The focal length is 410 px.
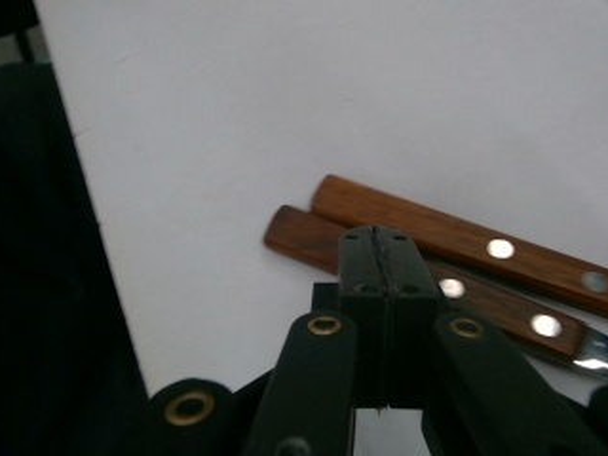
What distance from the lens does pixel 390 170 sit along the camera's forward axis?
0.148 meters

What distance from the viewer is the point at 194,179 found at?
0.161 metres

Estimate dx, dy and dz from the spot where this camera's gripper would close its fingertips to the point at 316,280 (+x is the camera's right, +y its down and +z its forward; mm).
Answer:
(-12, 10, 21)

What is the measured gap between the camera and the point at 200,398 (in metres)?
0.056

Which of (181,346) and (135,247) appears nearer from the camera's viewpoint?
(181,346)

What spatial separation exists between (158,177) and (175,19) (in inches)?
3.89

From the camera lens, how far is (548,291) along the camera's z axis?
0.114 meters

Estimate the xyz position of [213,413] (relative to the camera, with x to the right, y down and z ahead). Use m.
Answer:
(-0.011, 0.024, 0.053)

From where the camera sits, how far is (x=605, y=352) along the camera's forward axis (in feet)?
0.347

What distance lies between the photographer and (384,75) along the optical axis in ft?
0.562

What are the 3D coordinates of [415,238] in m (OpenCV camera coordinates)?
(0.034, 0.003, 0.124)

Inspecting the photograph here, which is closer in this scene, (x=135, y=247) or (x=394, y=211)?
(x=394, y=211)

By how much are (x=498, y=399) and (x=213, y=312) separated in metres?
0.099

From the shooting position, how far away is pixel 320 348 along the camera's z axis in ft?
0.202

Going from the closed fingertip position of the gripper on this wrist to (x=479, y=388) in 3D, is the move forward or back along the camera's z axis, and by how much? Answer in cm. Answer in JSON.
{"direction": "back", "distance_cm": 5.9}

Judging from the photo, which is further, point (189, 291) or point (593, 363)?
point (189, 291)

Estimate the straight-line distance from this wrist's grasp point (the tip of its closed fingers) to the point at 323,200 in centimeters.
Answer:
3.0

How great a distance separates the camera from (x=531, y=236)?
0.418ft

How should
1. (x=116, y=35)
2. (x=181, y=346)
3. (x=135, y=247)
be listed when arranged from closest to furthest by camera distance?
1. (x=181, y=346)
2. (x=135, y=247)
3. (x=116, y=35)

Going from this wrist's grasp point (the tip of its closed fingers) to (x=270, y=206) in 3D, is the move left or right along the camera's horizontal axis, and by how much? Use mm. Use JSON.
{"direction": "left", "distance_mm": 28}

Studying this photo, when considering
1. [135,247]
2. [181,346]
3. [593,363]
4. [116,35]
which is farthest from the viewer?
[116,35]

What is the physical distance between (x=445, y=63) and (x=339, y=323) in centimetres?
14.3

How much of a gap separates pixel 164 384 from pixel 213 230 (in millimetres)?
52

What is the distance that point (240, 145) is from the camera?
0.166 m

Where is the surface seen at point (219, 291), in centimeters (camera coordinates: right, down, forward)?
(-2.7, 2.1, 13.7)

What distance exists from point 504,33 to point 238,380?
0.174 metres

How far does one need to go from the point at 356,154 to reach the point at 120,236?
0.091 metres
